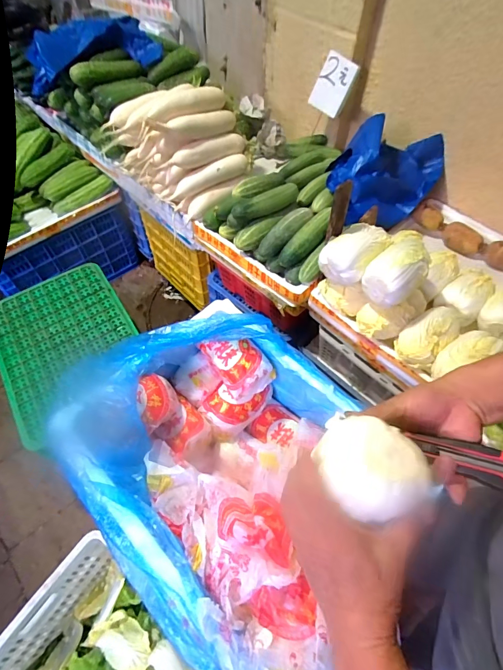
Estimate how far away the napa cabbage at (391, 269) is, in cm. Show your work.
Edge pixels: (424, 245), (369, 301)
Real span ≈ 16.9 cm
Span in pixels = √((424 - 369)² + (301 - 245)²) = 78 px
Focal length ≈ 360 px
Depth = focal length × real span / span in pixels = 360 × 16.9 / 78 = 78.0 cm
